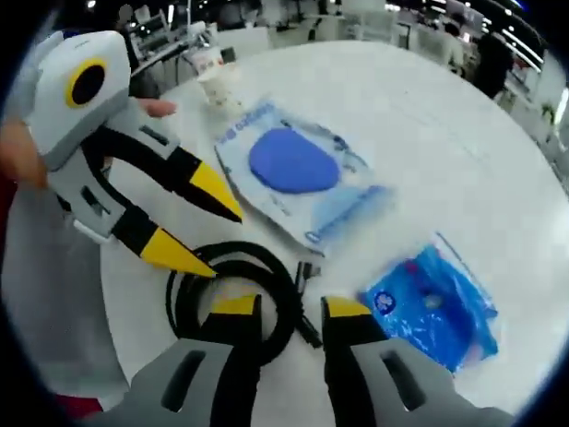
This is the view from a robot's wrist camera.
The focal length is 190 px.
Please compare the surface at column 136, row 261 and the surface at column 262, row 63 and say which is nearer to the camera. Tell me briefly.

Looks like the surface at column 136, row 261.

Between the surface at column 352, row 219 and the paper cup at column 217, row 86, what's the distance? Tell me briefly.

~253 mm

The paper cup at column 217, row 86 nearer to the lens than the blue bag at column 432, row 307? True or false?

false

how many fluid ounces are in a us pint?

there are 16 fluid ounces in a us pint.

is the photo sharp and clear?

not really, it's a bit soft and blurry with fisheye distortion and dark corners.

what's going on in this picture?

grippers with yellow tips are over a round white table that has a coiled black cable and a couple of blue packets on it, in what looks like an office.

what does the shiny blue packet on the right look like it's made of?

thin, crinkly plastic

Please report the distance between the lens and the surface at column 352, row 219. Tell me briefly.

Approximately 145 mm.

